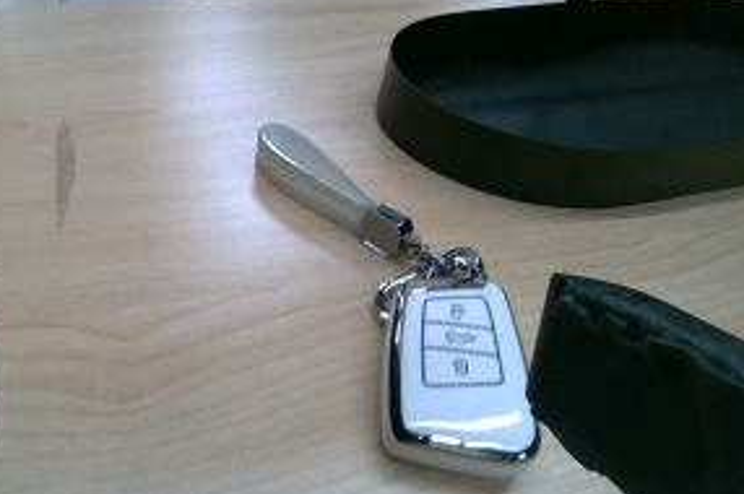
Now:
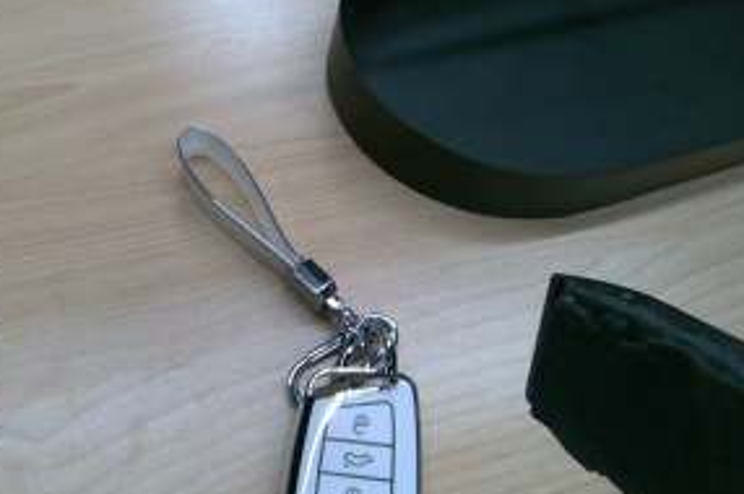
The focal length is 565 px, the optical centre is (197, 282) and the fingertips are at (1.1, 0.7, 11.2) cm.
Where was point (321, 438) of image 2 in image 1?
[420, 320]
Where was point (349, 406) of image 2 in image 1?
[444, 298]
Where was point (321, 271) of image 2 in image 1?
[397, 213]
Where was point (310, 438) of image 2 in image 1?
[409, 321]
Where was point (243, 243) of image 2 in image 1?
[318, 208]
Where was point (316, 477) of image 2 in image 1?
[420, 350]
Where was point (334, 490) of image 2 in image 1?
[441, 361]
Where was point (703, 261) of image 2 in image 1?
out of view
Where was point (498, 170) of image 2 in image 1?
[545, 144]
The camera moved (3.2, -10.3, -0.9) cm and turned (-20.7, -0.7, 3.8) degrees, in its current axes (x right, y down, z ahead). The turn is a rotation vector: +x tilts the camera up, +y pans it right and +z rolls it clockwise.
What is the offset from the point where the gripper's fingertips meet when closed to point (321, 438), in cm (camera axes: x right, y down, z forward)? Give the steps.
Match in image 1: (420, 320)
Lens distortion: small
With the camera's turn undone = (420, 320) rotated by (20.7, 0.7, -3.8) degrees = (434, 94)
Disparity in y = 94 - 438 = -344 px
Pixels from centre = 94 - 282 = -188 px
Depth = (focal length * move down - pixels from centre * move ahead) / disparity = (565 * (-10.3) - (-188) * (-0.9)) / (-344) = (-5819.5 - 169.2) / (-344) = -5988.7 / (-344) = 17.4 cm
Right of the camera = (x - centre x) * depth / focal length = (321 - 197) * 17.4 / 565 = 3.8 cm
Down from the camera = (y - centre y) * depth / focal length = (438 - 282) * 17.4 / 565 = 4.8 cm
From the fingertips = (right, down, depth) - fingertips = (3.8, 4.8, 17.4) - (1.1, 0.7, 11.2) = (2.7, 4.1, 6.2) cm
Is that point where the fingertips would close? no
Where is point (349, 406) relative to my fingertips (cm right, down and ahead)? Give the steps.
Match in image 1: (444, 298)
Lens distortion: small
With the camera's turn undone = (444, 298) rotated by (20.7, 0.7, -3.8) degrees = (462, 68)
Disparity in y = 68 - 406 = -338 px
Pixels from centre = 68 - 282 = -214 px
Depth = (focal length * move down - pixels from centre * move ahead) / disparity = (565 * (-10.3) - (-214) * (-0.9)) / (-338) = (-5819.5 - 192.6) / (-338) = -6012.1 / (-338) = 17.8 cm
Right of the camera = (x - centre x) * depth / focal length = (349 - 197) * 17.8 / 565 = 4.8 cm
Down from the camera = (y - centre y) * depth / focal length = (406 - 282) * 17.8 / 565 = 3.9 cm
From the fingertips = (right, down, depth) - fingertips = (4.8, 3.9, 17.8) - (1.1, 0.7, 11.2) = (3.7, 3.2, 6.6) cm
Is that point where the fingertips would close? no
